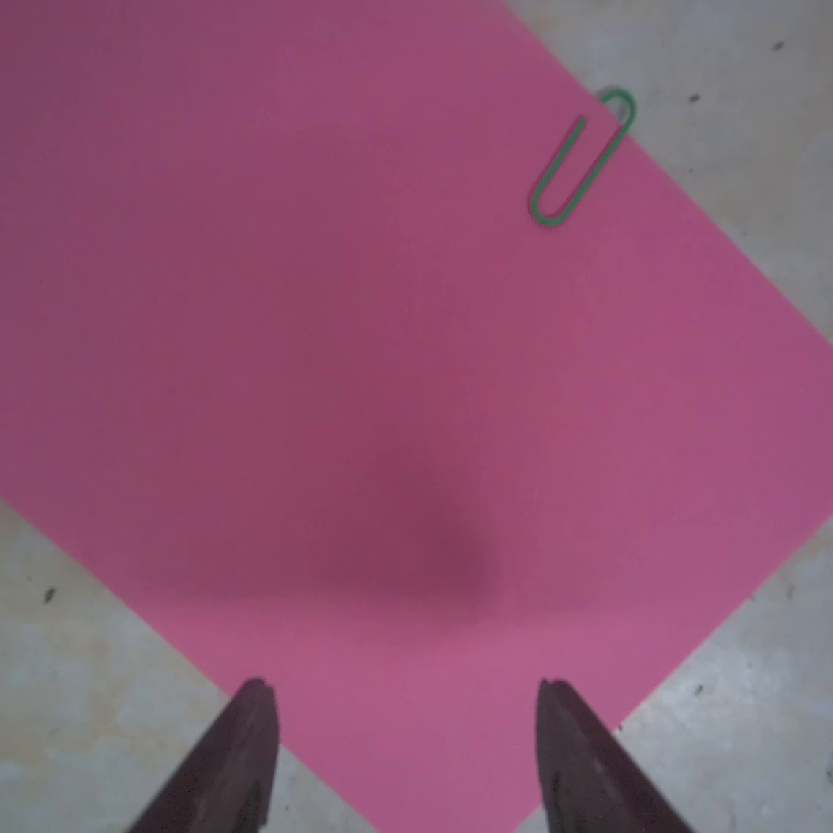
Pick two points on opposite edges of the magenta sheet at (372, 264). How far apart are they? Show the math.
Physical size ≈ 14.3 cm
Edges: (103, 580), (550, 56)
Size in the image = sqrt((550 - 103)^2 + (580 - 56)^2) = 689 px
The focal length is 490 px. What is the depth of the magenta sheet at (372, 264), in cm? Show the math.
Depth = focal length * physical size / size in the image = 490 * 14.3 / 689 = 10.2 cm
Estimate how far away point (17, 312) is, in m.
0.108
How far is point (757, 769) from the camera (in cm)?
11.2
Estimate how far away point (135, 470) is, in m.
0.112
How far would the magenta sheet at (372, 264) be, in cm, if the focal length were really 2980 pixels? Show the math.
Depth = focal length * physical size / size in the image = 2980 * 14.3 / 689 = 61.8 cm
